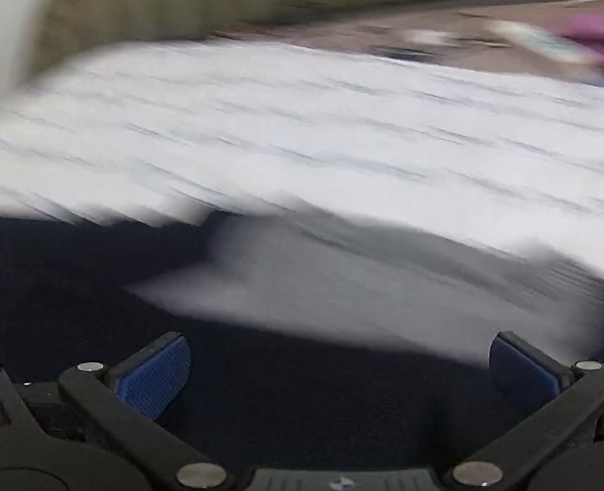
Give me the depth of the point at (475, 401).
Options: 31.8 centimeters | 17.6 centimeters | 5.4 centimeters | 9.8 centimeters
17.6 centimeters
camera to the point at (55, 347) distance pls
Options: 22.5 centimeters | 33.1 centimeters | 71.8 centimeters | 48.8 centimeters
22.5 centimeters
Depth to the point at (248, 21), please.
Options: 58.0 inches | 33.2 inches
33.2 inches
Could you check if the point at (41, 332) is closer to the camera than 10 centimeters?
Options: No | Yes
No
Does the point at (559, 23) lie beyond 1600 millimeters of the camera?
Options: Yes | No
No
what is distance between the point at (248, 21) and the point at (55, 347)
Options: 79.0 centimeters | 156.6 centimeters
79.0 centimeters
